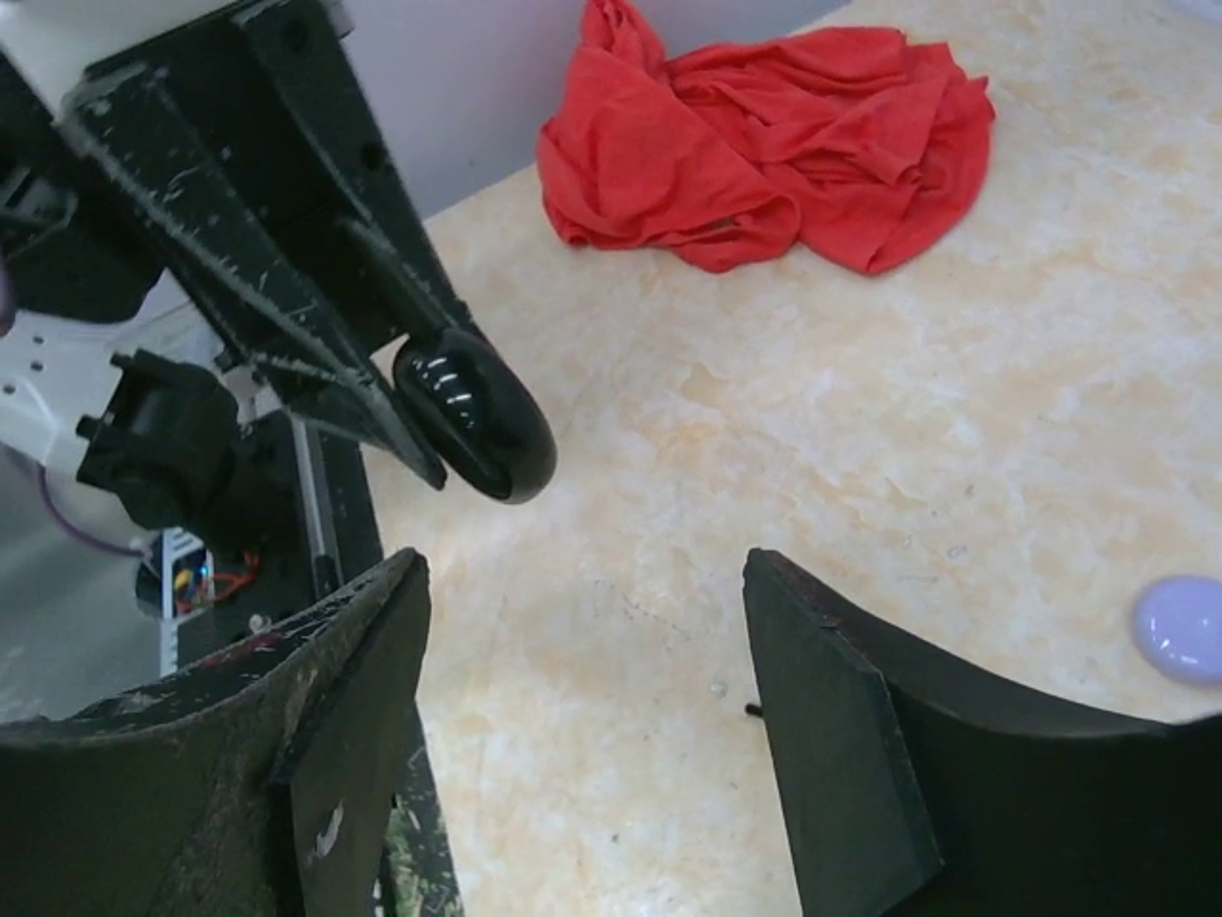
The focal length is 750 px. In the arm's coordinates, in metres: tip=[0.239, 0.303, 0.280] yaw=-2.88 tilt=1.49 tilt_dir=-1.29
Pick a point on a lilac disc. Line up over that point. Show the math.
Lilac disc: pixel (1177, 616)
Going straight down, the gripper lands at: (736, 811)
Offset right in the image ≈ 0.208 m
Offset up in the image ≈ 0.065 m
Image right, in the arm's axes = (cos(yaw), sin(yaw)) = (cos(-2.88), sin(-2.88)) = (-0.966, -0.259)
Image up, in the arm's axes = (-sin(yaw), cos(yaw)) = (0.259, -0.966)
Move = offset right × image right + offset up × image up = 0.208 × (-0.966, -0.259) + 0.065 × (0.259, -0.966) = (-0.184, -0.117) m
Target = tip + move = (0.239, 0.303) + (-0.184, -0.117) = (0.055, 0.186) m
Distance to move = √((-0.184)² + (-0.117)²) = 0.218 m
Already lined up (within 0.02 m)? 0.218 ≥ 0.02, so no
